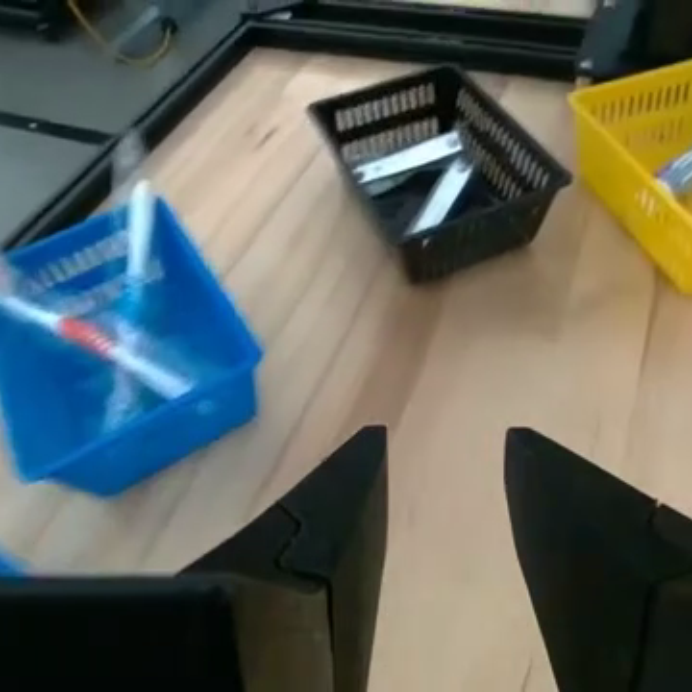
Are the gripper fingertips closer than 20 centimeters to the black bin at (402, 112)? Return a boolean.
false
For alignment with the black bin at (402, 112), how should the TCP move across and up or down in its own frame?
0.5 centimeters to the left / 6.5 centimeters up
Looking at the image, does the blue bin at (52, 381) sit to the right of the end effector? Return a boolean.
false
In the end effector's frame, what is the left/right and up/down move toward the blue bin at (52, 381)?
19.4 centimeters to the left / 7.3 centimeters down
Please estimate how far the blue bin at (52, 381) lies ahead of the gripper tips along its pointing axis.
~21.0 centimeters
